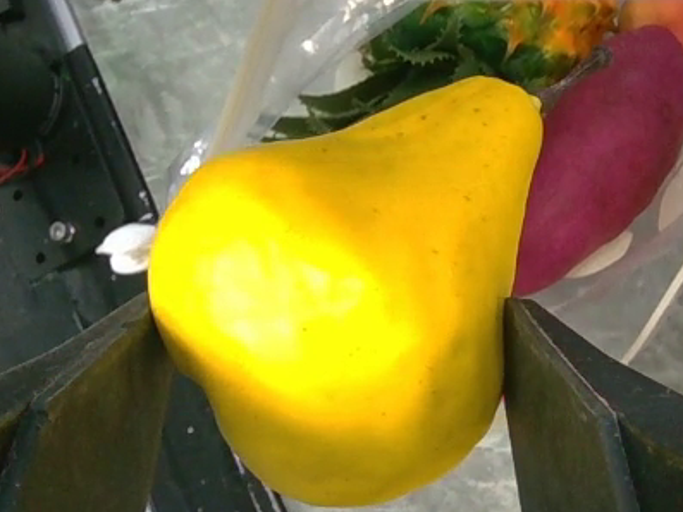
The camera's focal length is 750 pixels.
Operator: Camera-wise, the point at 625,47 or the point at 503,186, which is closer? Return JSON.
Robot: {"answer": "point at 503,186"}
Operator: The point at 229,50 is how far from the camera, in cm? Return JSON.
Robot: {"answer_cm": 40.3}
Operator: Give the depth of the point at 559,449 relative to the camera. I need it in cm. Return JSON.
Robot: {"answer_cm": 10.2}
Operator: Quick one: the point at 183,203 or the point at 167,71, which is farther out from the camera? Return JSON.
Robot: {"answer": "point at 167,71"}
